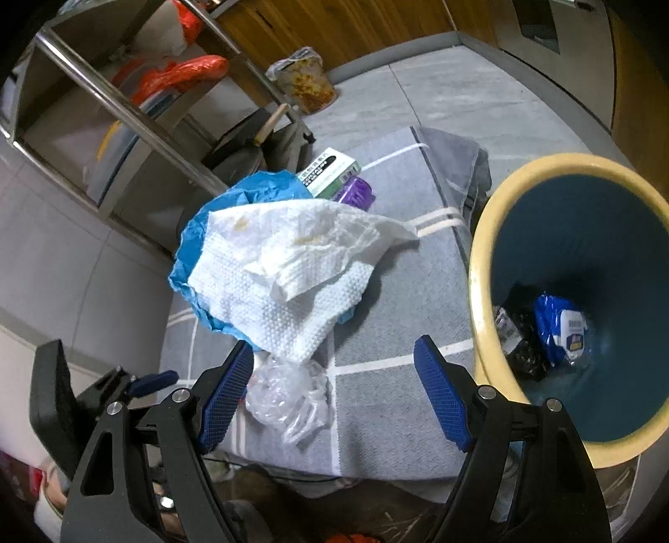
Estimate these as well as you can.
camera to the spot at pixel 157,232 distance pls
It's roughly 66.0 centimeters from the lens.
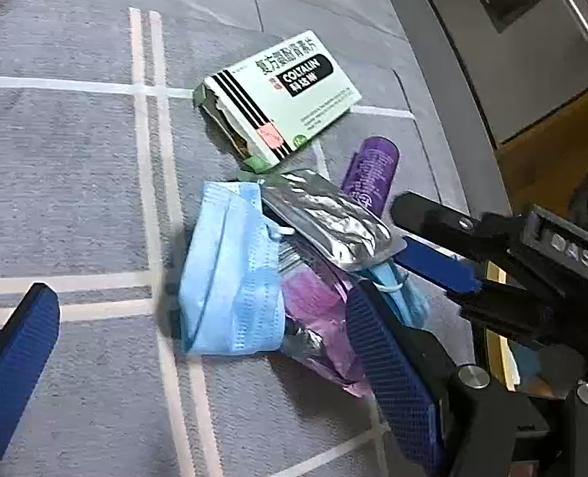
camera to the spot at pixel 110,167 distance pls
It's roughly 22.6 centimeters from the lens.
